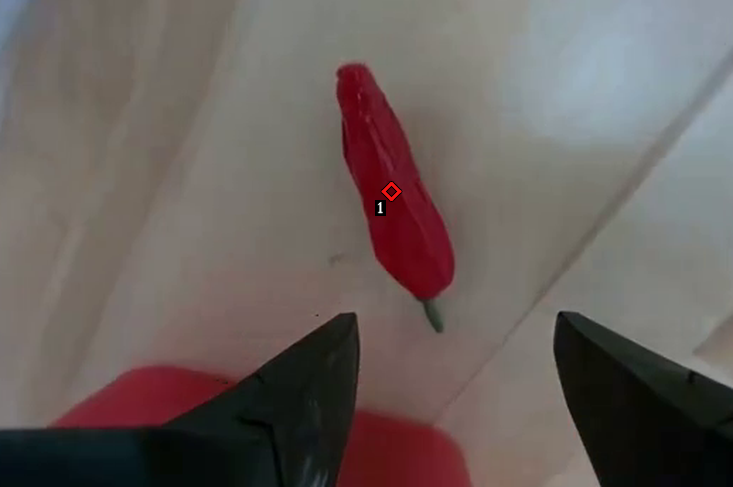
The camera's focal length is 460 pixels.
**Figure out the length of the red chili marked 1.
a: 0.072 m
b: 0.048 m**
a

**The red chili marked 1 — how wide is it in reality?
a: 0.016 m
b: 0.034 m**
a

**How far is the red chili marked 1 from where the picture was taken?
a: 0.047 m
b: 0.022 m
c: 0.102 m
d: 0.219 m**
c

